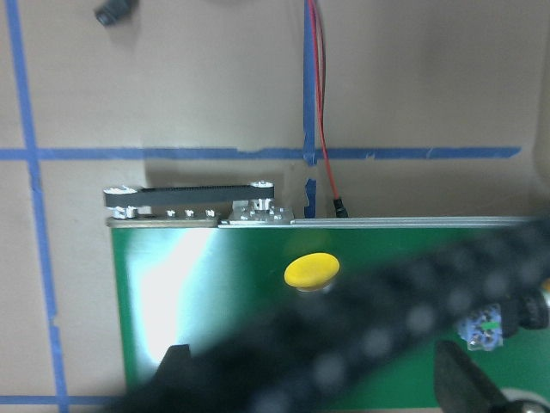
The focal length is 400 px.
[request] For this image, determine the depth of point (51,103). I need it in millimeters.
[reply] 336
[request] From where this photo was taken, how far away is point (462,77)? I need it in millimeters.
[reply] 339
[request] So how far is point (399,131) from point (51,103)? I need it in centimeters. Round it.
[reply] 30
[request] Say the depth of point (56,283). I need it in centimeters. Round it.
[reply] 37
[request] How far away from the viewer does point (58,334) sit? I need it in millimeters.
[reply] 377
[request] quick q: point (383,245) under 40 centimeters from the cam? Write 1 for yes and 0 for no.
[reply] 1
